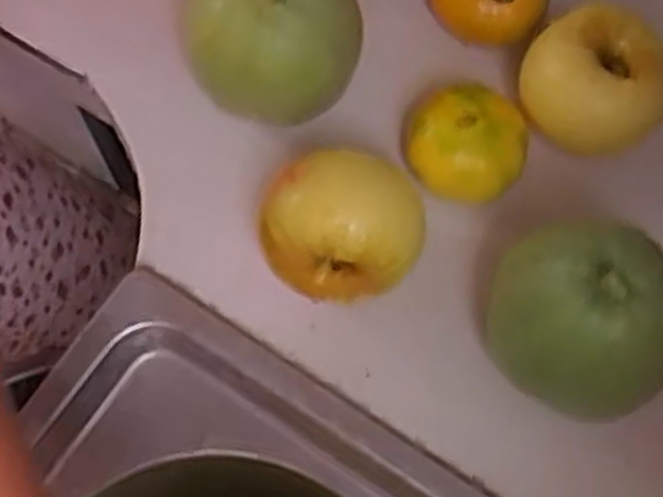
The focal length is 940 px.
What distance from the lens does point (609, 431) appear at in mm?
448

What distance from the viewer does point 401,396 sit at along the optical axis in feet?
1.49

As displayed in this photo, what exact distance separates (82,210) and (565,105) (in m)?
0.40

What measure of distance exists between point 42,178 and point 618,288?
0.47 m

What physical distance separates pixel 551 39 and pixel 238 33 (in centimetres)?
15.1

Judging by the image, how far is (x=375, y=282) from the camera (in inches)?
16.53

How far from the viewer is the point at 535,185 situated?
1.588ft

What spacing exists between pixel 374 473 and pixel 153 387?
0.394 ft

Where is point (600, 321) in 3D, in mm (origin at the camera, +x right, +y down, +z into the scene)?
(106, 29, 371)

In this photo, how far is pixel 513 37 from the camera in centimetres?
49.8

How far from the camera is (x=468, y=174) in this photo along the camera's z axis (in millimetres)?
456

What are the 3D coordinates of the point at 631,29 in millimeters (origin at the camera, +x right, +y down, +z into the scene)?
(144, -105, 447)

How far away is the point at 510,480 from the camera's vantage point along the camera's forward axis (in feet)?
1.44

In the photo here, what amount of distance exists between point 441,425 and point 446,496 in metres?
0.03

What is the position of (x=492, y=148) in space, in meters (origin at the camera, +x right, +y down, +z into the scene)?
(0.077, -0.048, 0.444)

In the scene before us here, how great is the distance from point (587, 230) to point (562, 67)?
98 mm

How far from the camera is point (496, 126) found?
44.4 cm

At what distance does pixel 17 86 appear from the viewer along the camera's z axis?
859mm
